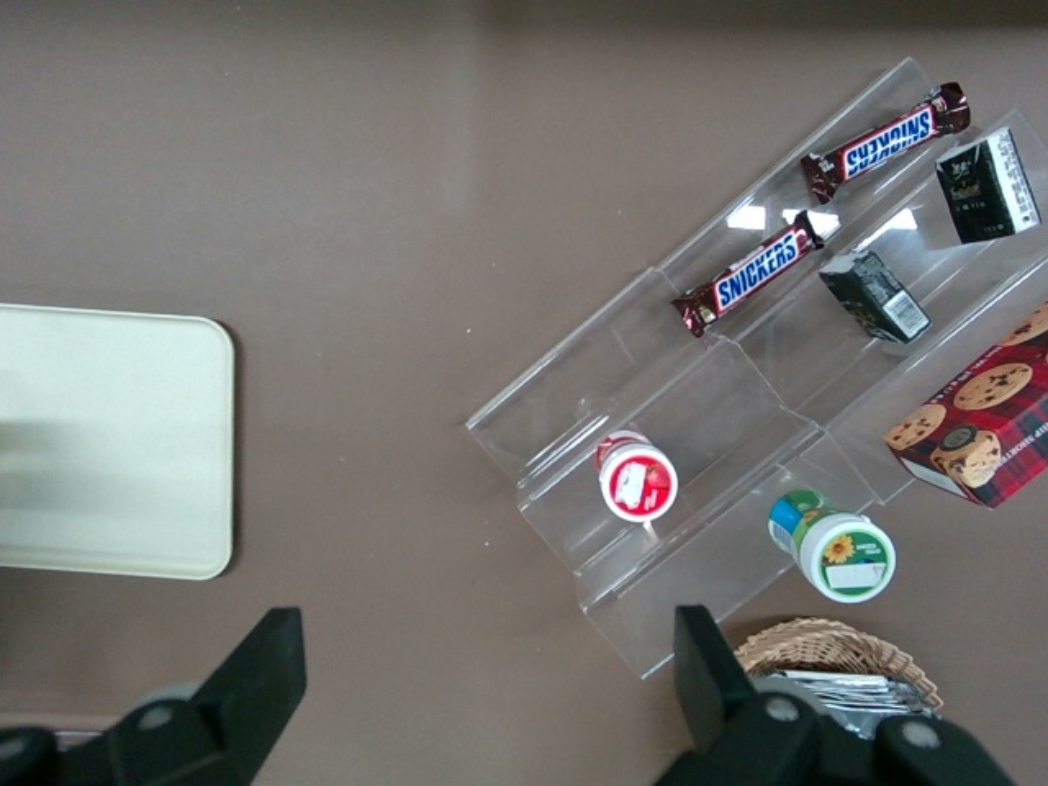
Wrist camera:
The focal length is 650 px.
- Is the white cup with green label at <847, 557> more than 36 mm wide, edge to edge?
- yes
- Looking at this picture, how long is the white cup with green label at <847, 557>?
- Looks like 82 mm.
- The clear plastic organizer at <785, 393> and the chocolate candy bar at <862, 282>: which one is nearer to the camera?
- The chocolate candy bar.
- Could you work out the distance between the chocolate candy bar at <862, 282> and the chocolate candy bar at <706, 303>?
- The distance is about 112 mm.
